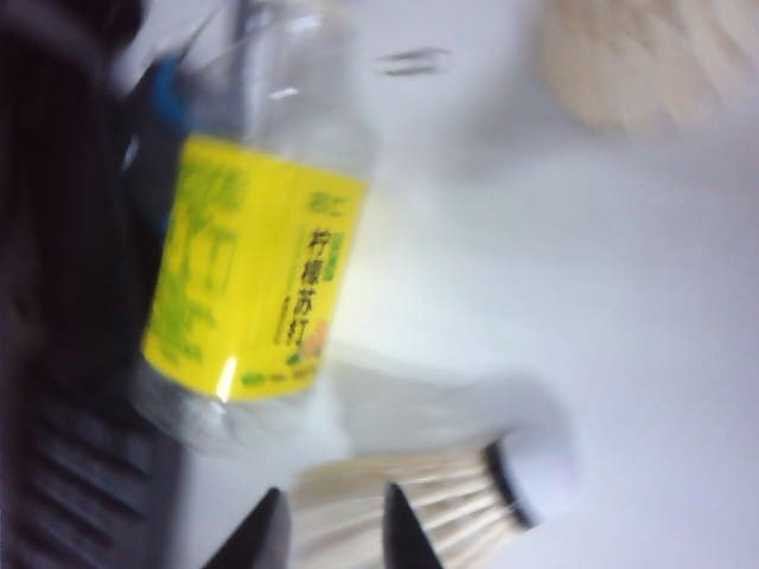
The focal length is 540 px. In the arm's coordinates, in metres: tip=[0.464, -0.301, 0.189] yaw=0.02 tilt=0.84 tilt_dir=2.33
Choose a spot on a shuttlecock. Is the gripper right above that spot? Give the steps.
Shuttlecock: at (631, 64)
Going straight down, the gripper lands at: (546, 425)
Offset right in the picture ≈ 0.028 m
Offset up in the picture ≈ 0.111 m
Picture right, in the arm's axes = (cos(yaw), sin(yaw)) = (cos(0.02), sin(0.02)) = (1.000, 0.020)
Picture up, in the arm's axes = (-sin(yaw), cos(yaw)) = (-0.020, 1.000)
Move = offset right · picture right + offset up · picture up = 0.028 · (1.000, 0.020) + 0.111 · (-0.020, 1.000) = (0.026, 0.112) m
New position = tip + move = (0.464, -0.301) + (0.026, 0.112) = (0.490, -0.189) m
Length of the move = √(0.026² + 0.112²) = 0.115 m
Lined up (within 0.02 m)? 0.115 ≥ 0.02, so no
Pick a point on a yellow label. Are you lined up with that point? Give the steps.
Yellow label: at (262, 224)
Going straight down, the gripper lands at: (546, 425)
Offset right in the picture ≈ -0.071 m
Offset up in the picture ≈ 0.062 m
Picture right, in the arm's axes = (cos(yaw), sin(yaw)) = (cos(0.02), sin(0.02)) = (1.000, 0.020)
Picture up, in the arm's axes = (-sin(yaw), cos(yaw)) = (-0.020, 1.000)
Move = offset right · picture right + offset up · picture up = -0.071 · (1.000, 0.020) + 0.062 · (-0.020, 1.000) = (-0.072, 0.061) m
New position = tip + move = (0.464, -0.301) + (-0.072, 0.061) = (0.392, -0.240) m
Length of the move = √((-0.072)² + 0.061²) = 0.094 m
Lined up (within 0.02 m)? 0.094 ≥ 0.02, so no
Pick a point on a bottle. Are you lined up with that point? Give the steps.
Bottle: at (275, 165)
Going straight down, the gripper lands at: (546, 425)
Offset right in the picture ≈ -0.064 m
Offset up in the picture ≈ 0.081 m
Picture right, in the arm's axes = (cos(yaw), sin(yaw)) = (cos(0.02), sin(0.02)) = (1.000, 0.020)
Picture up, in the arm's axes = (-sin(yaw), cos(yaw)) = (-0.020, 1.000)
Move = offset right · picture right + offset up · picture up = -0.064 · (1.000, 0.020) + 0.081 · (-0.020, 1.000) = (-0.066, 0.080) m
New position = tip + move = (0.464, -0.301) + (-0.066, 0.080) = (0.398, -0.221) m
Length of the move = √((-0.066)² + 0.080²) = 0.104 m
Lined up (within 0.02 m)? 0.104 ≥ 0.02, so no
